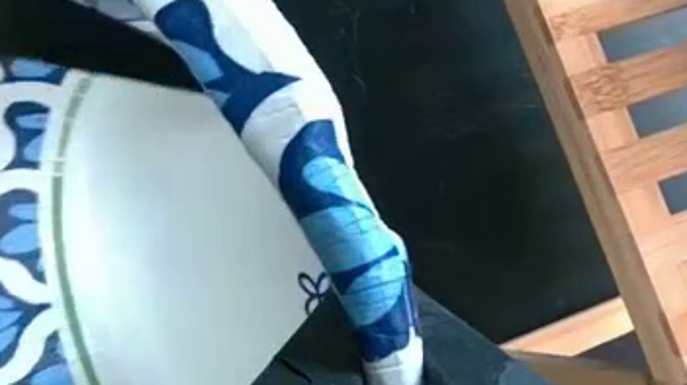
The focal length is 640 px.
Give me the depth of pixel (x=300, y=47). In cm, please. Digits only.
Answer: 7.8
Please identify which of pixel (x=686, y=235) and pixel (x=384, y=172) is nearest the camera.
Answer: pixel (x=686, y=235)
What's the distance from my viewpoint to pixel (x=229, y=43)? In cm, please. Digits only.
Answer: 7.8
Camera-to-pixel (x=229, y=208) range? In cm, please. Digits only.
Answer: 14.4
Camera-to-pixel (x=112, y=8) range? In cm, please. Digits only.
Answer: 10.9
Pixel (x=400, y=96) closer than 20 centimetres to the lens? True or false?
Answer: false
